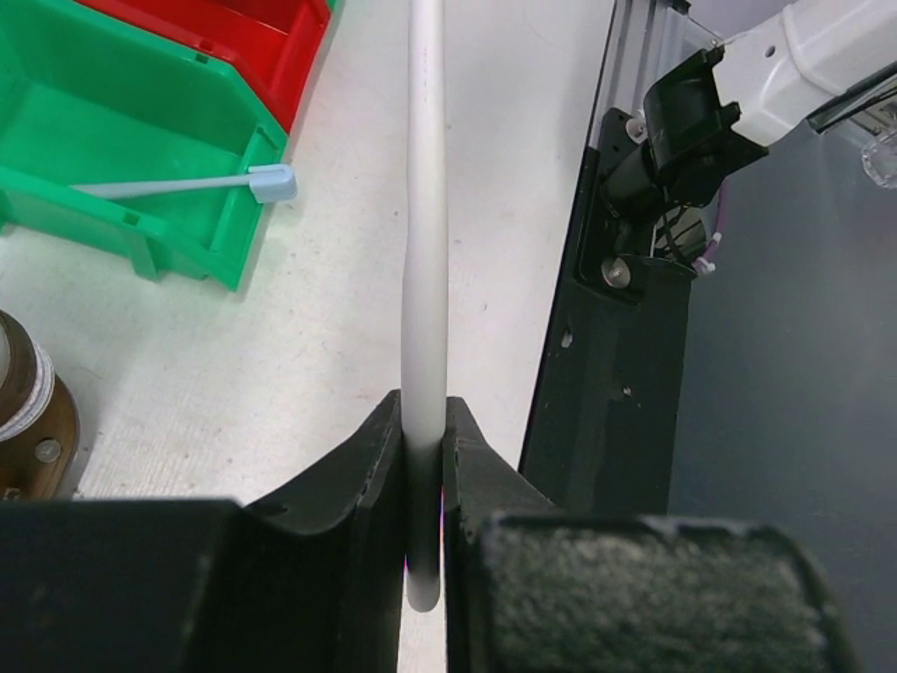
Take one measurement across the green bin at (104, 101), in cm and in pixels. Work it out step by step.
Real span ~ 12.9 cm
Edges: (84, 243), (158, 37)
Span in the image = sqrt((158 - 84)**2 + (243 - 37)**2) = 219 px
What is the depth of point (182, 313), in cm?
35.7
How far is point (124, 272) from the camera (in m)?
0.351
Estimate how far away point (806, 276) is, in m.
0.594
